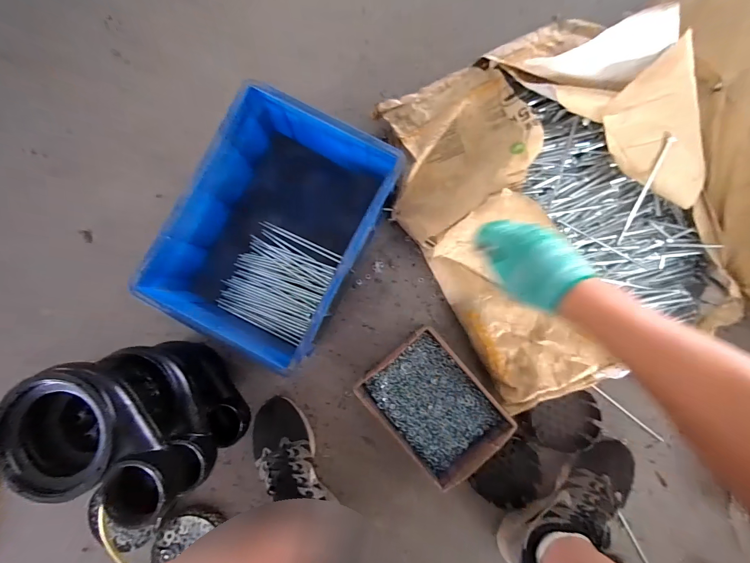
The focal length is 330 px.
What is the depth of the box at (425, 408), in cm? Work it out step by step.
Edges: (388, 355), (484, 463)
Physical size ~ 26.0 cm
Size in the image = sqrt((484 - 388)**2 + (463 - 355)**2) = 144 px
Distance = focal length * physical size / size in the image = 330 * 26.0 / 144 = 59.6 cm
